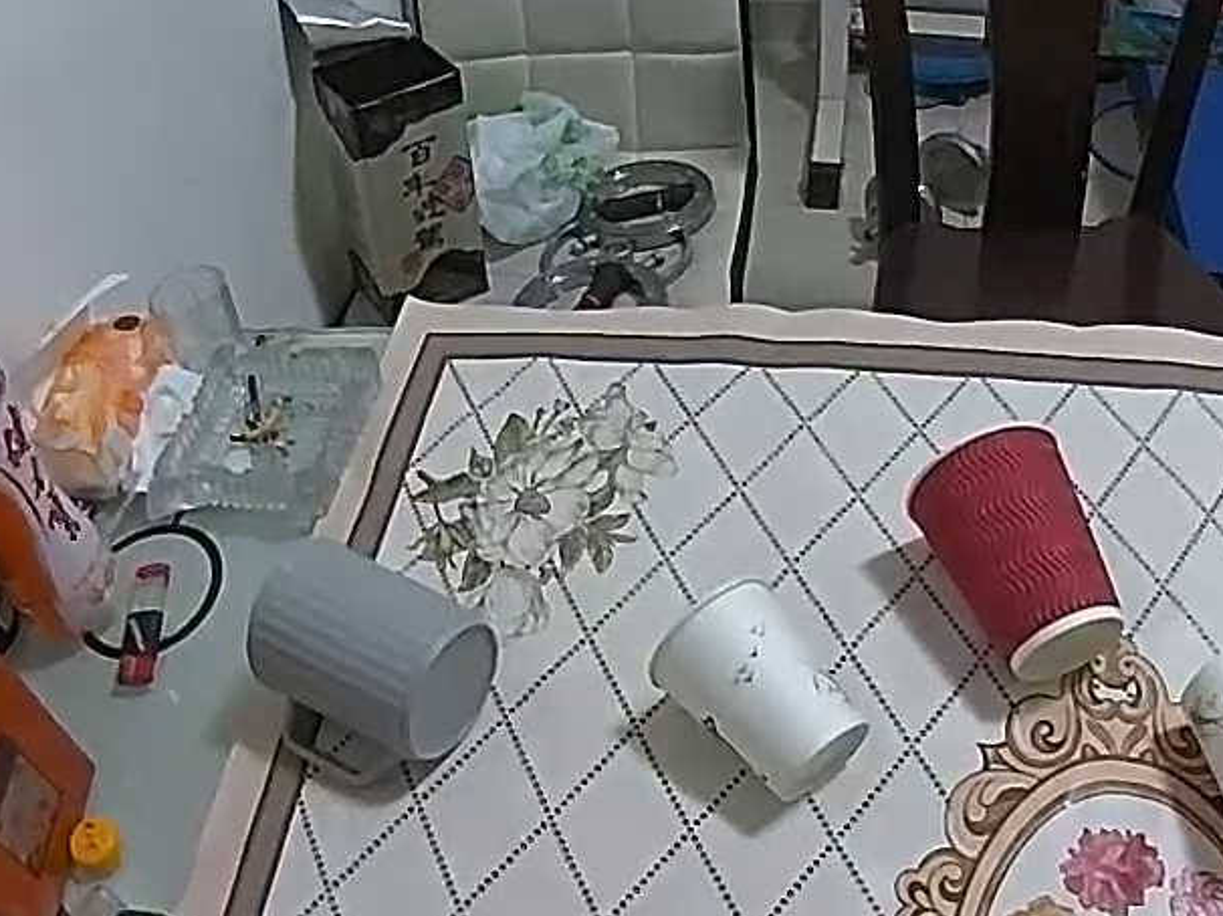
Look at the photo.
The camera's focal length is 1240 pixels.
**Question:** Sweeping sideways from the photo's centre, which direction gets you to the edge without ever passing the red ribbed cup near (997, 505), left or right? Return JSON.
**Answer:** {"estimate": "left"}

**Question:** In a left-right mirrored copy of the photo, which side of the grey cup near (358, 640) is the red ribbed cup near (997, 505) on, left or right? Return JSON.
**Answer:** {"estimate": "left"}

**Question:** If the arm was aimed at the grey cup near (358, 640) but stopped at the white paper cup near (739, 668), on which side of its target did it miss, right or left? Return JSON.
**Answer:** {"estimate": "right"}

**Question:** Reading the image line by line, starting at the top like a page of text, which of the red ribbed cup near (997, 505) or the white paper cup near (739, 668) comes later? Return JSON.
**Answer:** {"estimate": "the white paper cup"}

